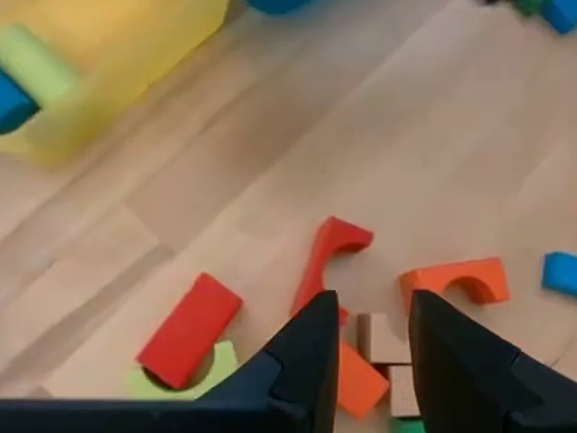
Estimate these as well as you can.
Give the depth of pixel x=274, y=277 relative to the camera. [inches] About 12.2 inches
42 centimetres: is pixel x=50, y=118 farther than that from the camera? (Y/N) N
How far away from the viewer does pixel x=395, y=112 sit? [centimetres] About 34.9 centimetres
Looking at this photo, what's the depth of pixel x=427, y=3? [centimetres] About 37.5 centimetres
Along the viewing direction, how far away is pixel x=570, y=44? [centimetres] About 38.6 centimetres
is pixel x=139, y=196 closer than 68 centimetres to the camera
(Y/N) Y
